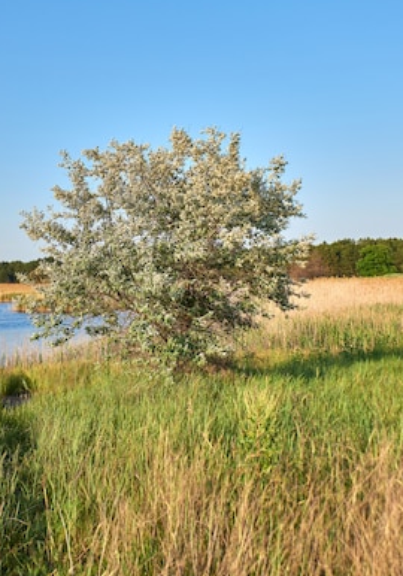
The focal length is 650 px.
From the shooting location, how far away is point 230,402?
650 cm

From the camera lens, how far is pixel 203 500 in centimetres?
368

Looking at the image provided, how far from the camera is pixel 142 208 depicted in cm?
861

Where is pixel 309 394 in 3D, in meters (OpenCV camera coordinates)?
(1.08, 1.06, 6.67)

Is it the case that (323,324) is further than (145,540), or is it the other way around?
(323,324)

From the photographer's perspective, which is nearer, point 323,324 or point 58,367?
point 58,367

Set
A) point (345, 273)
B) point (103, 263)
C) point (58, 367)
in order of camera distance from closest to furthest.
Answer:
point (103, 263)
point (58, 367)
point (345, 273)

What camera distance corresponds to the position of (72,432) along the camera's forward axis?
5707 millimetres

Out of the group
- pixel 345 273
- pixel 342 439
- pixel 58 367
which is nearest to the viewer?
pixel 342 439

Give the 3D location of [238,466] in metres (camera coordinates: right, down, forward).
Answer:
(0.24, 1.17, 4.39)

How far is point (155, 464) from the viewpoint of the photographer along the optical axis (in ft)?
14.1

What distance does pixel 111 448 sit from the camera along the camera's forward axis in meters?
5.09

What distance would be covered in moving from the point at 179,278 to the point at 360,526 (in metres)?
5.52

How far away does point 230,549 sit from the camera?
10.2ft

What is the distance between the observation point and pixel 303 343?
15748 millimetres

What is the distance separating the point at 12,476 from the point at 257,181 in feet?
17.6

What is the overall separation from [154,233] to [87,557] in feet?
18.7

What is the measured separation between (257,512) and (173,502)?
19.0 inches

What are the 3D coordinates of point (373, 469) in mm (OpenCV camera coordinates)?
(1024, 1078, 4020)

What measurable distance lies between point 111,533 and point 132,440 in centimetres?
150

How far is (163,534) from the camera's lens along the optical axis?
3.72m

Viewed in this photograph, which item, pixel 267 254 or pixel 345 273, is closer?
pixel 267 254

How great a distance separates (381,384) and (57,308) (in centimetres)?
416
